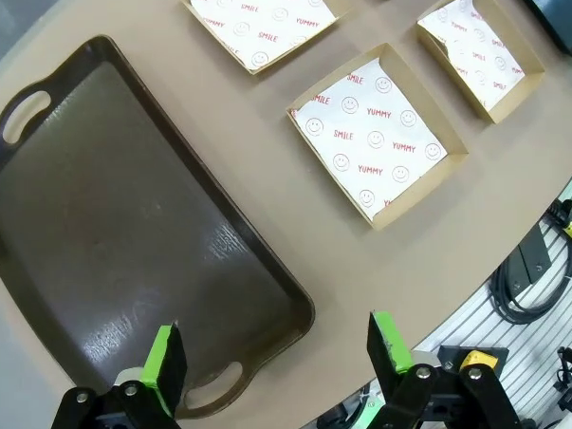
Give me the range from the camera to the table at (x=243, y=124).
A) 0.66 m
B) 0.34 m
B) 0.34 m
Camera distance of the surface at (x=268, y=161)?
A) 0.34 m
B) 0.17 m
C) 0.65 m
A) 0.34 m
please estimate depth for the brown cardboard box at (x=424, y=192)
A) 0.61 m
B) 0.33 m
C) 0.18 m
B) 0.33 m
